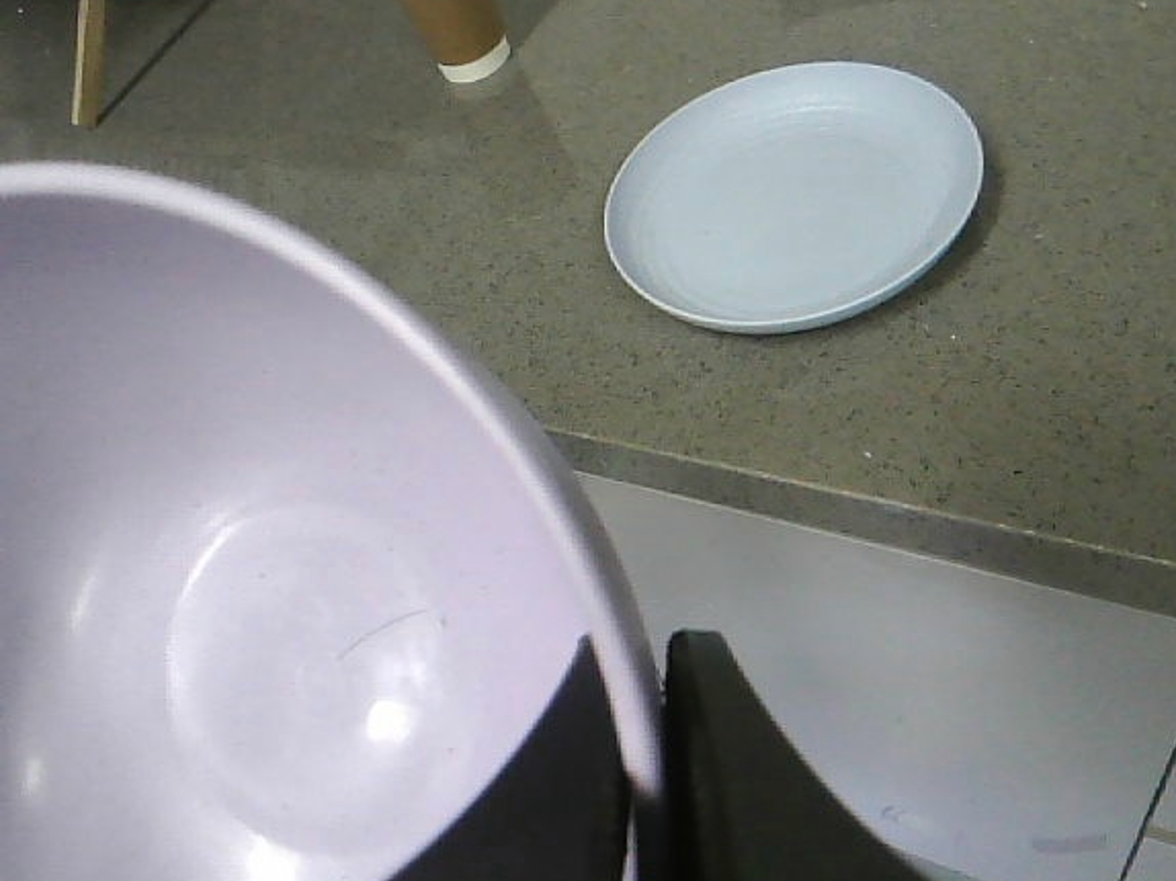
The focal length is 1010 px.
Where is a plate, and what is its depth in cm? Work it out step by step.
Location: (804, 189)
Edge pixels: (613, 258), (978, 136)
Apparent span = √((978 − 613)² + (258 − 136)²) = 385 px
Real span ≈ 21.6 cm
Depth = focal length × real span ÷ apparent span = 1010 × 21.6 ÷ 385 = 56.7 cm
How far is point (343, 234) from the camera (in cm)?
72.6
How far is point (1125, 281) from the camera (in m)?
0.52
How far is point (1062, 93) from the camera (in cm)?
61.7
